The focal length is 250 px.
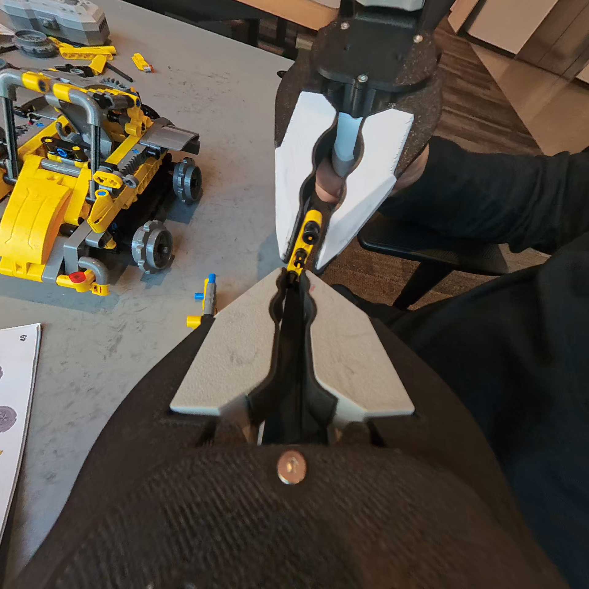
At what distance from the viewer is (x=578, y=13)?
134.40 inches

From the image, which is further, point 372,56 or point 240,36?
point 240,36

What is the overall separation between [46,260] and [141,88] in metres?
0.30

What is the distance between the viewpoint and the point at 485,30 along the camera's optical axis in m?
3.84

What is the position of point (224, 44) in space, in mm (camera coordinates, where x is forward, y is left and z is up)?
(437, 125, 442)

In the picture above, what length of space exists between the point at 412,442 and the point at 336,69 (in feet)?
0.60

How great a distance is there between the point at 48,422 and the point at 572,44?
6.53m

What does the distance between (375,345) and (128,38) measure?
569 millimetres

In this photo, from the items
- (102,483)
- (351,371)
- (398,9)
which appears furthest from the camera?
(398,9)

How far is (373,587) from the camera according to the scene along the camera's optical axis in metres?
0.04

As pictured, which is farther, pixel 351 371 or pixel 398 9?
pixel 398 9

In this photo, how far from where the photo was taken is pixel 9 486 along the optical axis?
0.398ft

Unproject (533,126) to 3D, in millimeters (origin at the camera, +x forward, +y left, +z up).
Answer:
(2743, -2658, 1861)

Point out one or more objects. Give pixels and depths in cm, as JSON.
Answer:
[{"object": "grey table", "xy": [223, 95], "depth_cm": 35.3}, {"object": "yellow pinned beam", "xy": [308, 229], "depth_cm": 11.1}, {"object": "yellow tracked vehicle model", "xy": [79, 191], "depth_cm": 16.1}]

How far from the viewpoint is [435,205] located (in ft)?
0.94

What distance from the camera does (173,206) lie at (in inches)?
9.26

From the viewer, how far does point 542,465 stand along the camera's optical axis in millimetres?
126

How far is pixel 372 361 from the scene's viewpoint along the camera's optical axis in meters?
0.08
